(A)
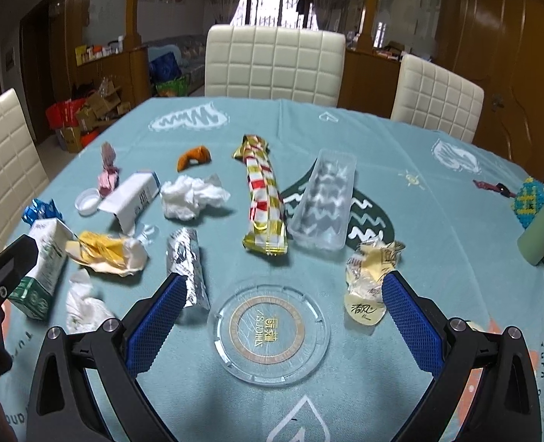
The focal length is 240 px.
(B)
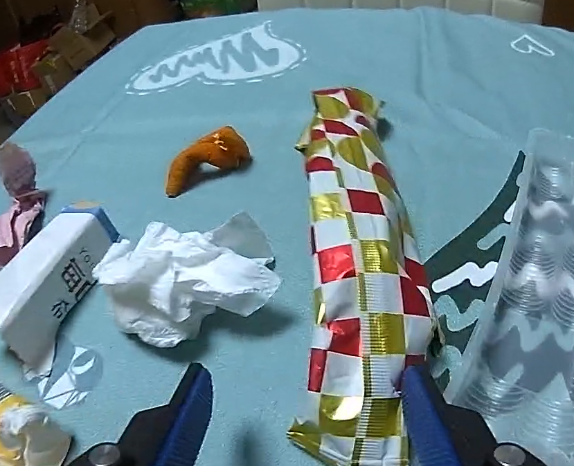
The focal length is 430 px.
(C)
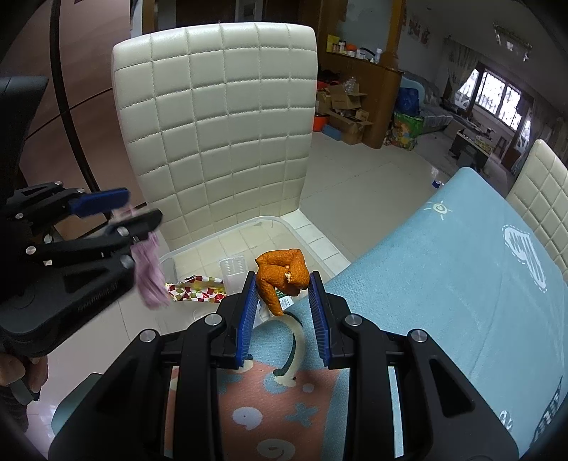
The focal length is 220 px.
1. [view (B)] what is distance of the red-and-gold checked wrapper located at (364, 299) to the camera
121 mm.
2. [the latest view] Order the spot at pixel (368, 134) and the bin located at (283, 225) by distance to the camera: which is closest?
The bin located at (283, 225).
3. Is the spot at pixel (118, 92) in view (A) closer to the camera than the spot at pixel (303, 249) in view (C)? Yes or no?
No.
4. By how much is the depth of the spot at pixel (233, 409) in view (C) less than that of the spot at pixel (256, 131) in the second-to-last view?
172 mm.
